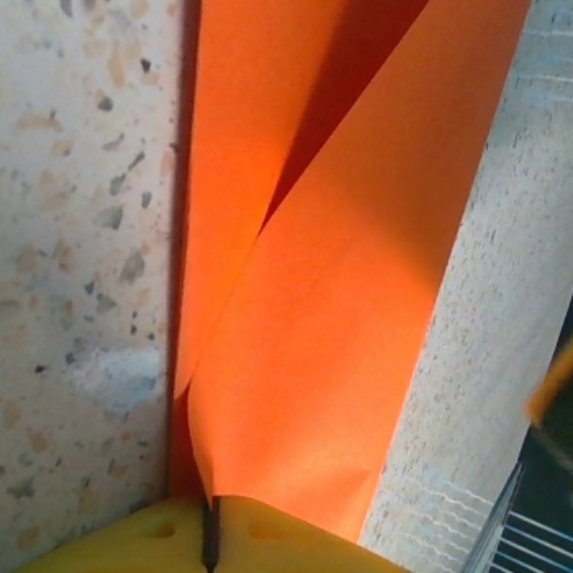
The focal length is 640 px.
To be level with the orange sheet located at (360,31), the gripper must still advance 3.0 cm.
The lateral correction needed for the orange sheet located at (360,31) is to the right.
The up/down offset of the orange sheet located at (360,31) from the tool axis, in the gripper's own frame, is 6.5 cm up.
